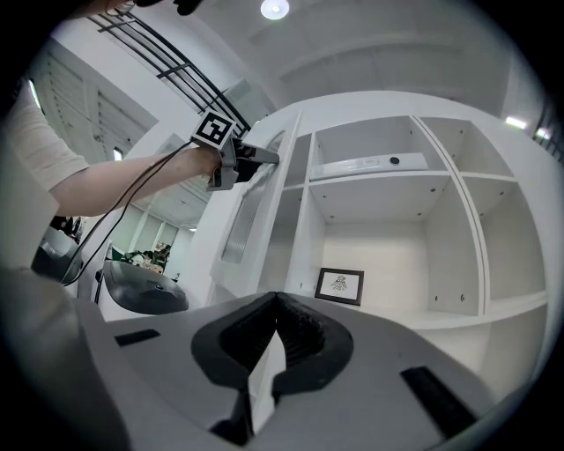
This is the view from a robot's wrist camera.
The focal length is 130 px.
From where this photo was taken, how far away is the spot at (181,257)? ~493.0 cm.
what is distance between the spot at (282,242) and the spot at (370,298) ~40.6 cm.
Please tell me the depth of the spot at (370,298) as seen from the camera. ~33.6 cm.
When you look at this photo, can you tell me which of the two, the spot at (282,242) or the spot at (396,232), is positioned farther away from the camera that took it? The spot at (282,242).
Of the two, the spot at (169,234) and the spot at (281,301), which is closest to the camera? The spot at (281,301).
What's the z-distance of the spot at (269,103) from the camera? ~241.5 cm.
